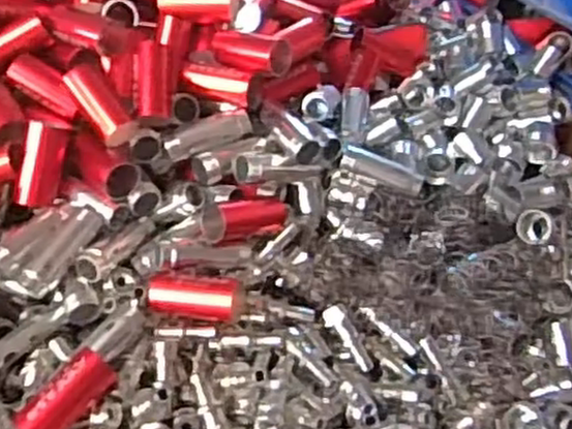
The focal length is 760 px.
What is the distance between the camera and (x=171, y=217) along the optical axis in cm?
61.2

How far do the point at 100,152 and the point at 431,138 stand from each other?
304 millimetres

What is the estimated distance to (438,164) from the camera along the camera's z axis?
27.12 inches

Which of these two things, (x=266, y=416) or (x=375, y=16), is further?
(x=375, y=16)

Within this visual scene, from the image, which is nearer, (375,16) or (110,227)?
(110,227)

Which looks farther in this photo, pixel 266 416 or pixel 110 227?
pixel 110 227

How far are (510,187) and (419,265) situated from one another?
0.538 feet

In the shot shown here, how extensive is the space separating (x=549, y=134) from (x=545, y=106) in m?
0.036

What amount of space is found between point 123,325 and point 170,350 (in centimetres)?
3.8

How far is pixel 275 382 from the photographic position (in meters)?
0.530

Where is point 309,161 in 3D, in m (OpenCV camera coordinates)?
(0.020, -0.043, 0.604)

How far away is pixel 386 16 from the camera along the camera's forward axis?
82.5 cm

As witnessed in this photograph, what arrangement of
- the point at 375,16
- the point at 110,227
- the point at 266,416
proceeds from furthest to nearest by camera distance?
1. the point at 375,16
2. the point at 110,227
3. the point at 266,416

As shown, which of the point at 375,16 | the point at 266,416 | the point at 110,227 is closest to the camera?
the point at 266,416

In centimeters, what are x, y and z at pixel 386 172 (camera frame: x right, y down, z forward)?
(8.4, -3.6, 63.0)

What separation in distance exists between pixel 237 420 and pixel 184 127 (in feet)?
0.756

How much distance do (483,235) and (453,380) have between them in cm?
12.8

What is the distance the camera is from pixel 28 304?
576 millimetres

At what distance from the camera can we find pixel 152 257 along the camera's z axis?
0.579 m

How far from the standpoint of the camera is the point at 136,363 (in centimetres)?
52.8

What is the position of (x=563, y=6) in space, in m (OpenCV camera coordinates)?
(0.294, -0.220, 0.782)

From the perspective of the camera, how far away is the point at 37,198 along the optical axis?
22.69 inches

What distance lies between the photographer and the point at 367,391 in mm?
541
